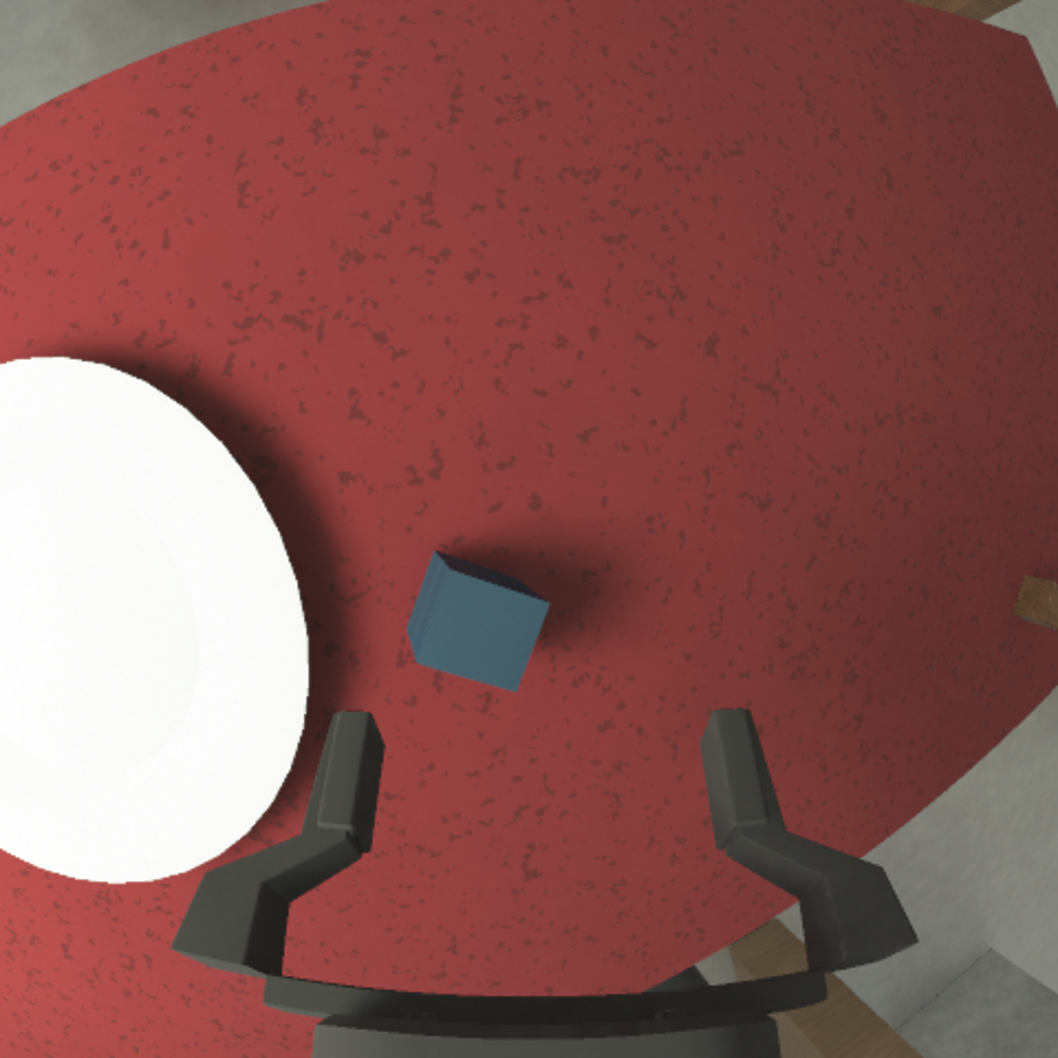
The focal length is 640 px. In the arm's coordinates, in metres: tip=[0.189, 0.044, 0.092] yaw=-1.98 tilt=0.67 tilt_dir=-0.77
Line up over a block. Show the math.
Block: at (474, 622)
Where the gripper would land, going straight down: (458, 609)
Error right in the image ≈ 0.006 m
Error up in the image ≈ -0.005 m
Image right, in the arm's axes = (cos(yaw), sin(yaw)) = (cos(-1.98), sin(-1.98)) = (-0.398, -0.917)
Image up, in the arm's axes = (-sin(yaw), cos(yaw)) = (0.917, -0.398)
Move = error right × image right + error up × image up = 0.006 × (-0.398, -0.917) + (-0.005) × (0.917, -0.398) = (-0.007, -0.004) m
Goal = tip + move = (0.189, 0.044) + (-0.007, -0.004) = (0.182, 0.040) m
Distance to move = √((-0.007)² + (-0.004)²) = 0.008 m
Lined up before the move (within 0.02 m)? 0.008 < 0.02, so yes
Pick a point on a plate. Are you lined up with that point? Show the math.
Plate: at (82, 622)
Where the gripper would land, going straight down: (458, 609)
Error right in the image ≈ -0.160 m
Error up in the image ≈ -0.011 m
Image right, in the arm's axes = (cos(yaw), sin(yaw)) = (cos(-1.98), sin(-1.98)) = (-0.398, -0.917)
Image up, in the arm's axes = (-sin(yaw), cos(yaw)) = (0.917, -0.398)
Move = error right × image right + error up × image up = -0.160 × (-0.398, -0.917) + (-0.011) × (0.917, -0.398) = (0.054, 0.151) m
Goal = tip + move = (0.189, 0.044) + (0.054, 0.151) = (0.243, 0.195) m
Distance to move = √(0.054² + 0.151²) = 0.160 m
Lined up (within 0.02 m)? 0.160 ≥ 0.02, so no
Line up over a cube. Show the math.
Cube: at (1041, 602)
Where the gripper would land, going straight down: (458, 609)
Error right in the image ≈ 0.413 m
Error up in the image ≈ -0.043 m
Image right, in the arm's axes = (cos(yaw), sin(yaw)) = (cos(-1.98), sin(-1.98)) = (-0.398, -0.917)
Image up, in the arm's axes = (-sin(yaw), cos(yaw)) = (0.917, -0.398)
Move = error right × image right + error up × image up = 0.413 × (-0.398, -0.917) + (-0.043) × (0.917, -0.398) = (-0.204, -0.362) m
Goal = tip + move = (0.189, 0.044) + (-0.204, -0.362) = (-0.015, -0.318) m
Distance to move = √((-0.204)² + (-0.362)²) = 0.416 m
Lined up before the move (within 0.02 m)? 0.416 ≥ 0.02, so no
